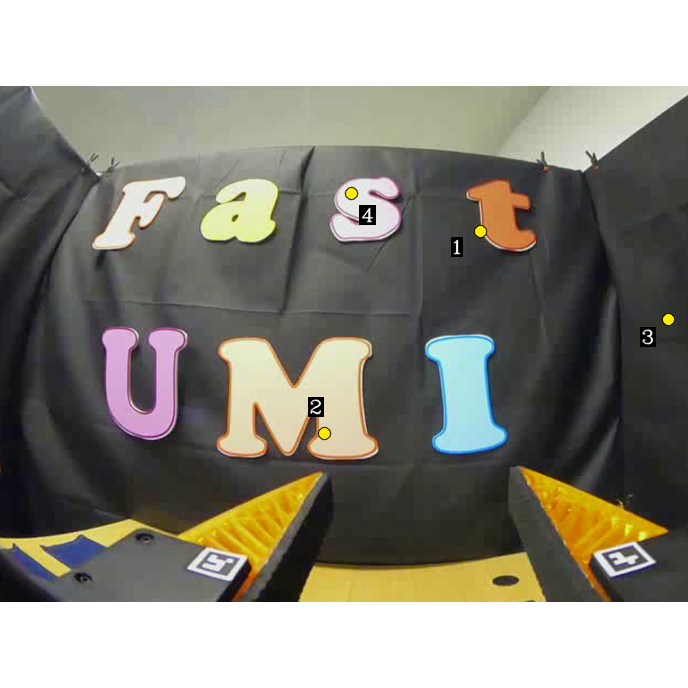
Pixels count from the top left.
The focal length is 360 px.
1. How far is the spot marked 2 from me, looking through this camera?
Around 67.9 cm
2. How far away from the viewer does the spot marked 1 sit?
Around 78.1 cm
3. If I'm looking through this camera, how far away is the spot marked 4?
Around 82.0 cm
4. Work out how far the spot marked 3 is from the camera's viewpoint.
Around 56.2 cm
